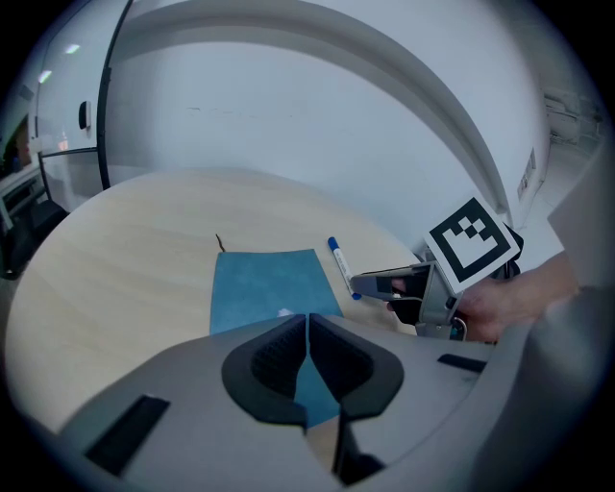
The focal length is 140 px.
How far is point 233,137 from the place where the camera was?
53.1 cm

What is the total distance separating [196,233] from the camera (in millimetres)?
215

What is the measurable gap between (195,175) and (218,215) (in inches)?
11.66

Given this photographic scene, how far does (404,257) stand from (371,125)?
617 millimetres

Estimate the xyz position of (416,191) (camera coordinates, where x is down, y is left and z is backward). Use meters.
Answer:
(-0.336, -0.676, -0.757)

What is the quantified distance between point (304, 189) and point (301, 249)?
0.40 m

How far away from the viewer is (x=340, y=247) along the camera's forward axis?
327mm

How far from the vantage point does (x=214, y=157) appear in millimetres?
568

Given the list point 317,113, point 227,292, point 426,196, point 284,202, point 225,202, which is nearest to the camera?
point 227,292

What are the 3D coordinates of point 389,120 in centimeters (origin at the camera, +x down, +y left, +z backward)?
(-60.6, -39.3, -52.0)

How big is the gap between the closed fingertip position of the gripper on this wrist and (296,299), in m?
0.08

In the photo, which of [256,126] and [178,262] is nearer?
[178,262]

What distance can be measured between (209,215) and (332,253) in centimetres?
26.8

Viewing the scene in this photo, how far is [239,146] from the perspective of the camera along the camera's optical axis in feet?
1.83

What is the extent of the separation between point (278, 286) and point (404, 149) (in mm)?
890

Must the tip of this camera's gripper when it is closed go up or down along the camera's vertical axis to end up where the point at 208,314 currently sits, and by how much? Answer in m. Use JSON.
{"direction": "down", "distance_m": 0.022}

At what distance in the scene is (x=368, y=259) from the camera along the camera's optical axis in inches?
12.88

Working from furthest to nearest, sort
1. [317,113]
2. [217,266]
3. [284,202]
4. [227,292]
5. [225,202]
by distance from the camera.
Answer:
[317,113] → [284,202] → [225,202] → [217,266] → [227,292]

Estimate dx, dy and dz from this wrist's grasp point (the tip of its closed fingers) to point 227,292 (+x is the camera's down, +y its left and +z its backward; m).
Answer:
(0.004, 0.106, -0.047)

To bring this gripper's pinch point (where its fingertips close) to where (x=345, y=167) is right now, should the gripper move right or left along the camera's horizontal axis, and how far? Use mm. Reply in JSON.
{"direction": "right", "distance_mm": 176}

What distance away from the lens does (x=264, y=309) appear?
156mm

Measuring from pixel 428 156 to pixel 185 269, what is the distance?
1117 mm

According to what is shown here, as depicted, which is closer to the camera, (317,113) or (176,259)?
(176,259)

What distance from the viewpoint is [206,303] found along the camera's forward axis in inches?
5.48

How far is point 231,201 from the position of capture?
332 mm

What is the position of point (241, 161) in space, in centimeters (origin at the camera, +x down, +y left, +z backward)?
(-39.9, 31.9, -60.2)

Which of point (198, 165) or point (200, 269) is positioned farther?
point (198, 165)
